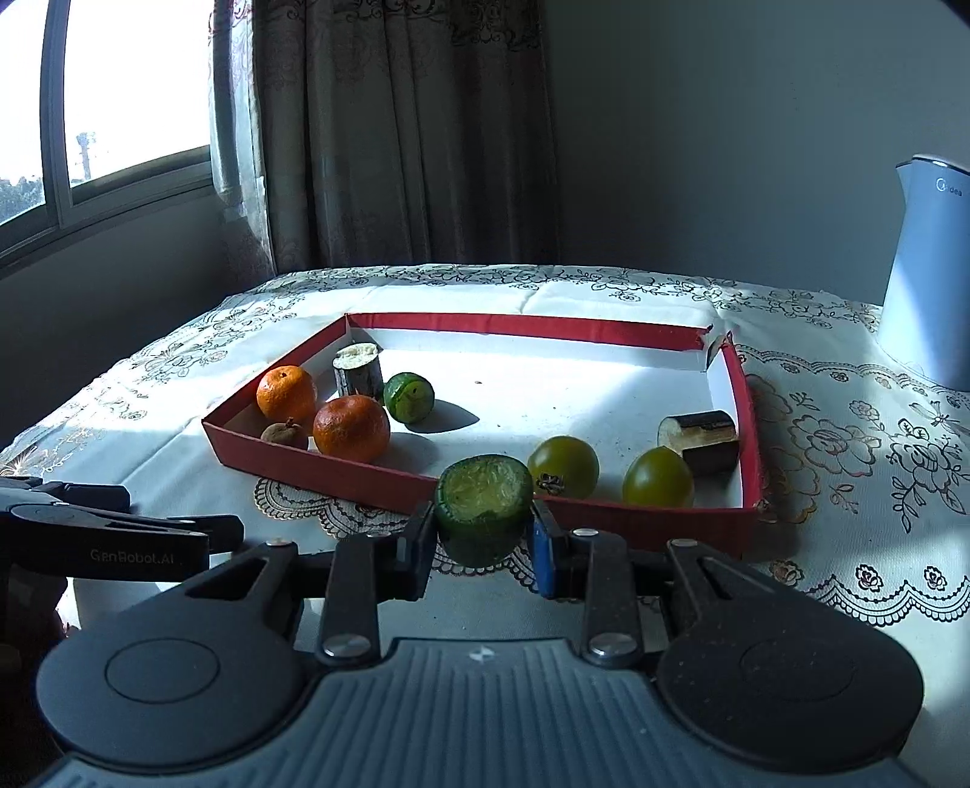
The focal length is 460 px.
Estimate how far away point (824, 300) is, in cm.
47.0
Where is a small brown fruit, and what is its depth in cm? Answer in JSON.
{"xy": [288, 433], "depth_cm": 24.9}
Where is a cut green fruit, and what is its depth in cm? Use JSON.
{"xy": [483, 496], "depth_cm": 12.8}
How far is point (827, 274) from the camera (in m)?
0.834
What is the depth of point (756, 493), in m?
0.168
